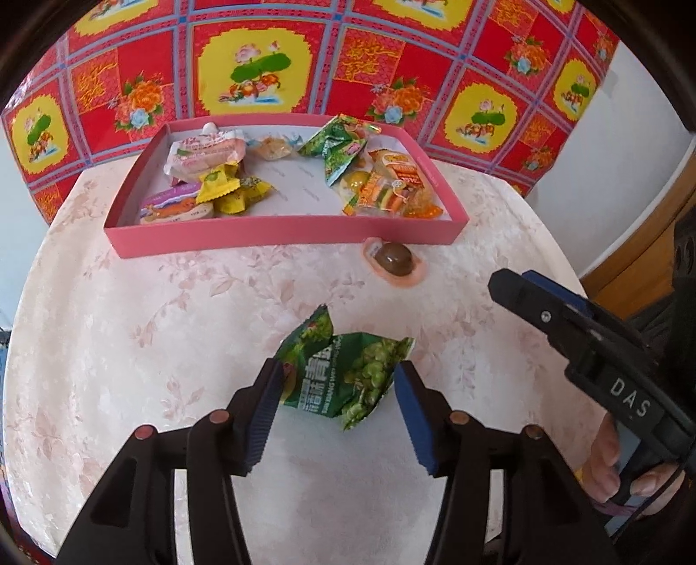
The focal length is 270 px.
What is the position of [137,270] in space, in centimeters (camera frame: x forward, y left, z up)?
(14.6, 13.8, 1.8)

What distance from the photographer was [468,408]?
147 millimetres

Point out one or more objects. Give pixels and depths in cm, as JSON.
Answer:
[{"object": "crinkly green snack bag", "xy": [348, 373], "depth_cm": 11.9}, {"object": "pale flowery table", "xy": [130, 330], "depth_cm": 12.6}]

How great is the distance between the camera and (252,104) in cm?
21.6

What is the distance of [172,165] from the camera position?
0.16 meters

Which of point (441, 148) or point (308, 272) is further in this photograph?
point (441, 148)

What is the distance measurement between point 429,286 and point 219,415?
165 mm

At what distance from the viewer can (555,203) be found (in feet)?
1.23

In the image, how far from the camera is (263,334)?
0.15m

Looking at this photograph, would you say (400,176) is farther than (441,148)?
No

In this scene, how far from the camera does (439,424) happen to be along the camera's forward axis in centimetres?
7.4

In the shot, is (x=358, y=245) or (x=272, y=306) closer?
(x=272, y=306)

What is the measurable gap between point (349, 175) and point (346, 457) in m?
0.22

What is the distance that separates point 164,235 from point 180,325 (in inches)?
2.34

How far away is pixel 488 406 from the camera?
0.15m

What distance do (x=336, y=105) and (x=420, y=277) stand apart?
21.2 centimetres

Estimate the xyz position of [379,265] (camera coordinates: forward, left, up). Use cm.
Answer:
(18.7, -3.1, 2.2)

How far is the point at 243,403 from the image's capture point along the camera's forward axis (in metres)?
0.08
